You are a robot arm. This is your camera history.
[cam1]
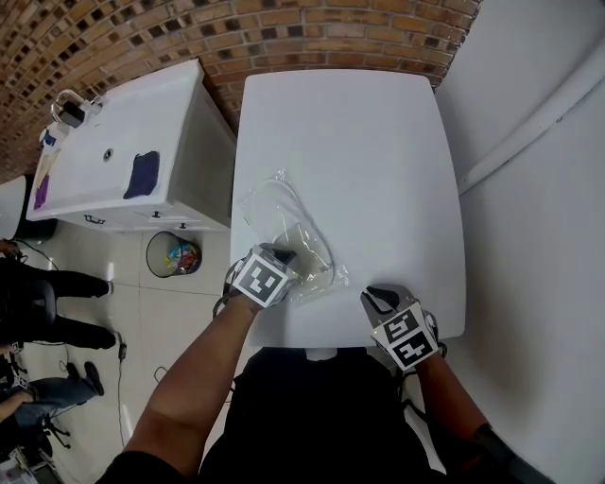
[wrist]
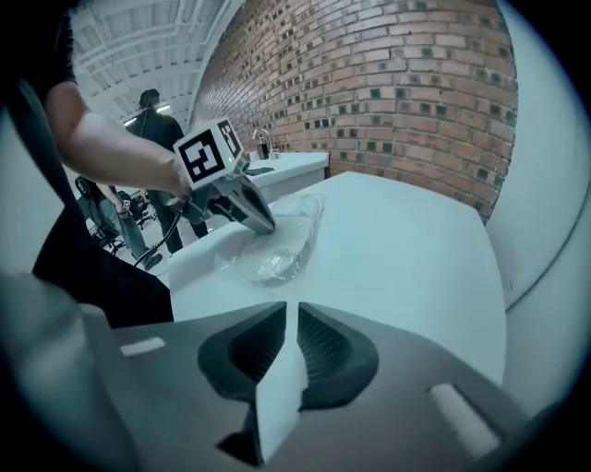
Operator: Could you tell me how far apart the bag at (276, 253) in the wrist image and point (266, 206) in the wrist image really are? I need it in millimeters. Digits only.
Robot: 104
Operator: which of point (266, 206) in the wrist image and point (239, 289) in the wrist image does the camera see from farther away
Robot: point (266, 206) in the wrist image
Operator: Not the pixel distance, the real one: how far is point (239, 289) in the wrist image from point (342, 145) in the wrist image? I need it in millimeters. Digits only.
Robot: 798
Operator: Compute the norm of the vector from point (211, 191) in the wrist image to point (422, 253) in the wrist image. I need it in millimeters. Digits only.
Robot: 361
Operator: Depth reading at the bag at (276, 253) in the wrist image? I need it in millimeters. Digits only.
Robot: 214
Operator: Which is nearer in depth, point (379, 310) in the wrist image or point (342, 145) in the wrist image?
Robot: point (379, 310) in the wrist image
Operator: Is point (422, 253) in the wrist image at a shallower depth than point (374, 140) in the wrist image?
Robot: yes
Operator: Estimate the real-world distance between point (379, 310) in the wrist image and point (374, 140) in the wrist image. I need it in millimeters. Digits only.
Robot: 696
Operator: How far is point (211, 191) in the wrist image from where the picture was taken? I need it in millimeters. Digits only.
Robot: 170
